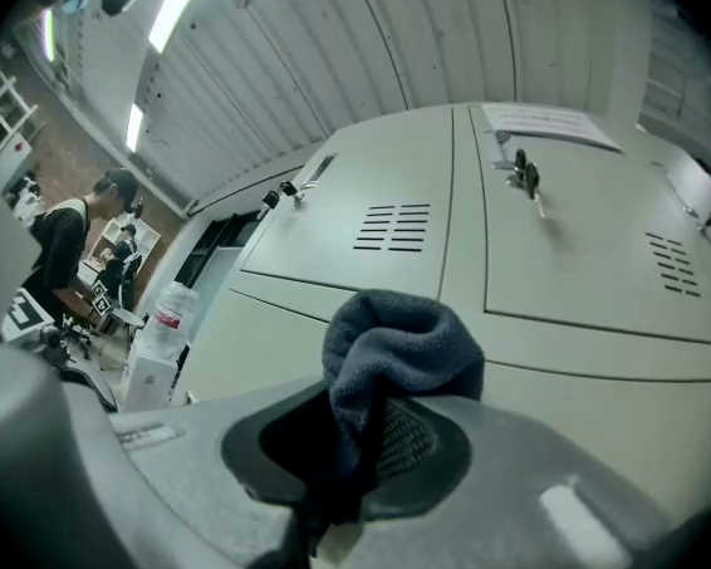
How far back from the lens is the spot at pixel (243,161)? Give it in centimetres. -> ~191.6 cm.
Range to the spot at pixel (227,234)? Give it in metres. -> ~2.509 m.
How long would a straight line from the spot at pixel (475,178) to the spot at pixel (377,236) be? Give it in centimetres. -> ~12.4 cm.
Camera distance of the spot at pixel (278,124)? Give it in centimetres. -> ~140.3 cm.
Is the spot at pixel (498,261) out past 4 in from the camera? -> Yes.
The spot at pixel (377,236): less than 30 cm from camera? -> Yes.
